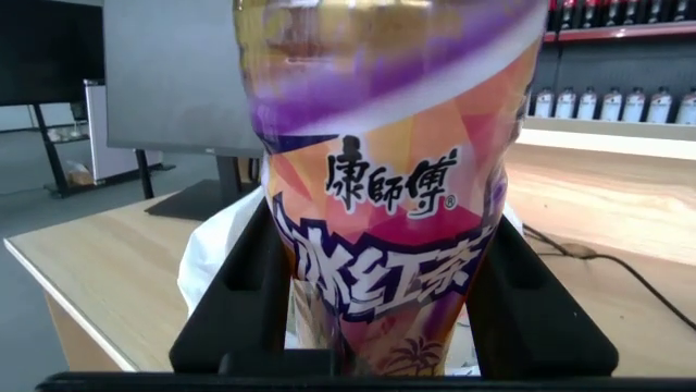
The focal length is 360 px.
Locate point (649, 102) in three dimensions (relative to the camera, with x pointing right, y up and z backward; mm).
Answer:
(1429, 437, -1665)

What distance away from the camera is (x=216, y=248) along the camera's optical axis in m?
0.252

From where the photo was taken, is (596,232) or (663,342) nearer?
(663,342)

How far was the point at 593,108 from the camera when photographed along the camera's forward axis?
1.676 metres

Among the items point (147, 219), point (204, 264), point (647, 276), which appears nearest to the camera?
point (204, 264)

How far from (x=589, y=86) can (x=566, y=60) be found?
177 mm

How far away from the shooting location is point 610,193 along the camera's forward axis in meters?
0.496

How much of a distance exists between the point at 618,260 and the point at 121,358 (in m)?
0.590

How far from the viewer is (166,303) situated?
0.411m

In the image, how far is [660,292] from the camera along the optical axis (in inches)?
15.99

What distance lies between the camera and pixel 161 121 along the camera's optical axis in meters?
0.690

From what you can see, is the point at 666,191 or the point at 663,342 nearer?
the point at 663,342

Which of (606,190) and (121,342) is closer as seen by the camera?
(121,342)

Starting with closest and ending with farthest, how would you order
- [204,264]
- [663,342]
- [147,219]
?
[204,264]
[663,342]
[147,219]

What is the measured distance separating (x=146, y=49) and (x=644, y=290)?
867 millimetres

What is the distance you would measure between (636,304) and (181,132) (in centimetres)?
73.4

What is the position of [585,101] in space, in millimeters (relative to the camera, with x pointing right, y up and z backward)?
(1136, 445, -1680)

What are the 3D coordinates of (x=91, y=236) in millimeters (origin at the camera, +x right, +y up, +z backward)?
(-423, -68, -589)

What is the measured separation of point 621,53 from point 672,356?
6.142 feet

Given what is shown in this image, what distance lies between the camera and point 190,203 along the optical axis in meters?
0.680

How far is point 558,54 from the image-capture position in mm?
1799

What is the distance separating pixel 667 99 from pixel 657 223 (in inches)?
59.33

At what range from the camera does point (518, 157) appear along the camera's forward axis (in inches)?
21.74
